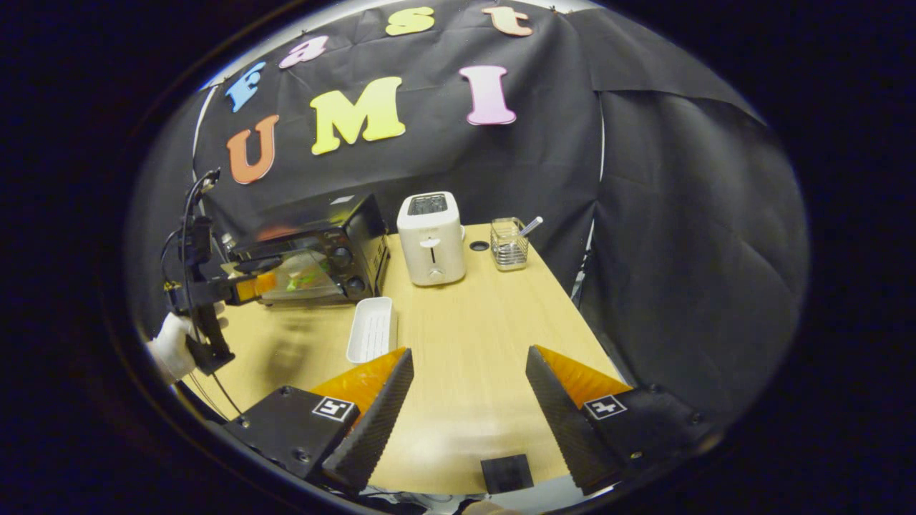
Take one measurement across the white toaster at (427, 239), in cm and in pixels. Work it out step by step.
Physical span ≈ 11.9 cm
Opposite edges: (401, 245), (462, 233)
Span in pixels = √((462 − 401)² + (245 − 233)²) = 62 px
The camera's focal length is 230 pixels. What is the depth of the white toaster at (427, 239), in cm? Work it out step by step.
Depth = focal length × physical span / span in pixels = 230 × 11.9 / 62 = 44.1 cm
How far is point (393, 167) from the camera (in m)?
0.695
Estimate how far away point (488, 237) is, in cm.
66.9
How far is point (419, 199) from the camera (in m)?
0.532
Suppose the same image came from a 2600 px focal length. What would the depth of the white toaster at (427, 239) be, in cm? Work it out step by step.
Depth = focal length × physical span / span in pixels = 2600 × 11.9 / 62 = 499.0 cm
